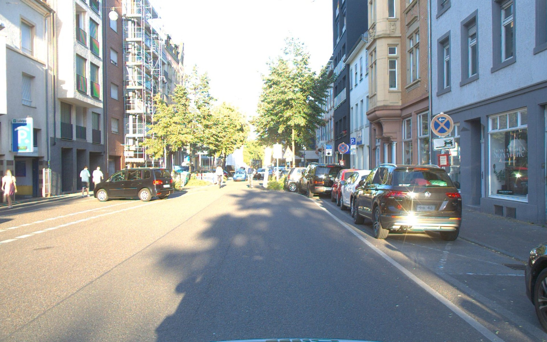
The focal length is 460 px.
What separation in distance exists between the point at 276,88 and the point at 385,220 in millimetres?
26485

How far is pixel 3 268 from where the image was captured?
25.0ft

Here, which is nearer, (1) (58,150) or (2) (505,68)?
(2) (505,68)

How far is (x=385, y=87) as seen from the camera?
80.3 ft

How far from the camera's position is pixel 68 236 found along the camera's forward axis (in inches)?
447

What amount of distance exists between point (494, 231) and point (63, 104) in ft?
87.9

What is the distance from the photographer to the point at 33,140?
23.0 m

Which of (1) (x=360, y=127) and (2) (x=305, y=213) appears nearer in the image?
(2) (x=305, y=213)

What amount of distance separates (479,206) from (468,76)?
4.51m

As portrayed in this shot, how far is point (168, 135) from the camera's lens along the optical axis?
109ft

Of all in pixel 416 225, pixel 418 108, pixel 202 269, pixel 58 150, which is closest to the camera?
pixel 202 269

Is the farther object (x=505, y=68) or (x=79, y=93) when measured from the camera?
(x=79, y=93)

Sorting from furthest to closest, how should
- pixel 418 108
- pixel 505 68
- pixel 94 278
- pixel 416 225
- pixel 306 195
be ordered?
1. pixel 306 195
2. pixel 418 108
3. pixel 505 68
4. pixel 416 225
5. pixel 94 278

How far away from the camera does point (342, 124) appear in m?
43.2

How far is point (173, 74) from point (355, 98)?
32783 millimetres

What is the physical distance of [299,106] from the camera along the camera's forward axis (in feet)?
115

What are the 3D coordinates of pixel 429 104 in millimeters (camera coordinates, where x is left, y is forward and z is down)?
(-6675, 20235, -2682)

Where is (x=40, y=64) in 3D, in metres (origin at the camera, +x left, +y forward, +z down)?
(13.48, 26.08, -5.59)

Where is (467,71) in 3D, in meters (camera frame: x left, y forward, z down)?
(-6.86, 16.65, -3.35)

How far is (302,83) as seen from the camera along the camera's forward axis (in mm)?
35522

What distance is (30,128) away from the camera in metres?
23.0

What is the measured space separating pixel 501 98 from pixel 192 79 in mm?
34372

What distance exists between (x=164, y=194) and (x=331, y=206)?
8.58 m
